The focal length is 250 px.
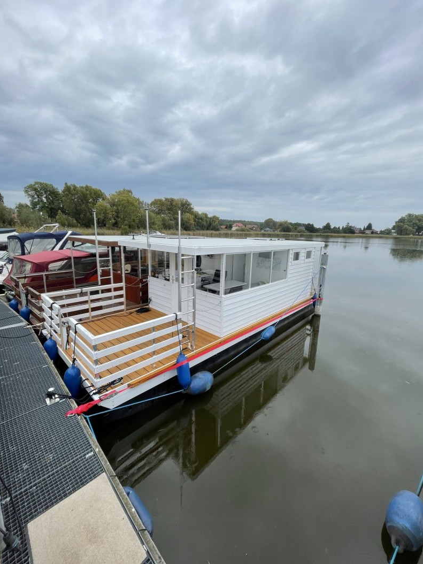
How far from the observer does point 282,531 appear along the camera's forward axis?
3.33 m

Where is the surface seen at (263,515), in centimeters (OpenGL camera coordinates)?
(72, -322, -350)

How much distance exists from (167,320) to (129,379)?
4.08 feet

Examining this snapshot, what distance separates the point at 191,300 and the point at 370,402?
194 inches

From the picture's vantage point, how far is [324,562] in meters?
3.03

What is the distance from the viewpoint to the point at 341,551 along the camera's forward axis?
3.14m

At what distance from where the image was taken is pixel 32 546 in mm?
2198

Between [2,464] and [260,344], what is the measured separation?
6.66 meters

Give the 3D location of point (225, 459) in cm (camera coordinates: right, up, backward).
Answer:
(25, -306, -435)

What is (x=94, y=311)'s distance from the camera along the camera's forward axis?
735cm

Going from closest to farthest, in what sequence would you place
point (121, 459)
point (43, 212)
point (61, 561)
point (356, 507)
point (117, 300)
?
point (61, 561) < point (356, 507) < point (121, 459) < point (117, 300) < point (43, 212)

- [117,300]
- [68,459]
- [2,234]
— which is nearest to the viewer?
[68,459]

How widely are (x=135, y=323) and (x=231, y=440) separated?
12.0 ft

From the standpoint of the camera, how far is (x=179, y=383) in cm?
523

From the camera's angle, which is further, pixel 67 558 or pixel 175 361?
pixel 175 361

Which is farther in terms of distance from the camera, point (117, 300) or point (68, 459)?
point (117, 300)

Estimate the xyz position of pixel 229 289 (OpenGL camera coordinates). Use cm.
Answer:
(46, -19, -652)

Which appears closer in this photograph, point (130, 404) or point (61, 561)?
point (61, 561)

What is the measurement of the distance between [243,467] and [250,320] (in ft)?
12.2

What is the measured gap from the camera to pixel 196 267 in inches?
281

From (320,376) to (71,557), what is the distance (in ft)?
21.0

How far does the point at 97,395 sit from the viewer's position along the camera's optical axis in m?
4.02

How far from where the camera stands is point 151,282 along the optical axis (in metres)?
7.64
